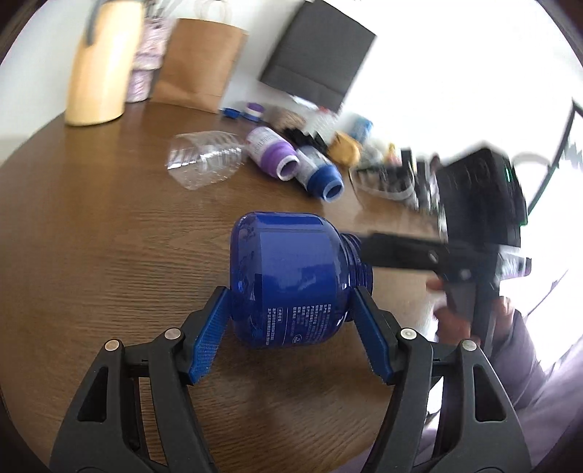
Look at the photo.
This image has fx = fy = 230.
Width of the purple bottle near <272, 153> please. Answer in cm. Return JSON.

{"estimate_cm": 6.1}

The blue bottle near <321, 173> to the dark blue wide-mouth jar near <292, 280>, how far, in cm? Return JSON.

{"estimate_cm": 25.7}

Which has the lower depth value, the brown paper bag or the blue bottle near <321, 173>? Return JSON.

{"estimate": "blue bottle"}

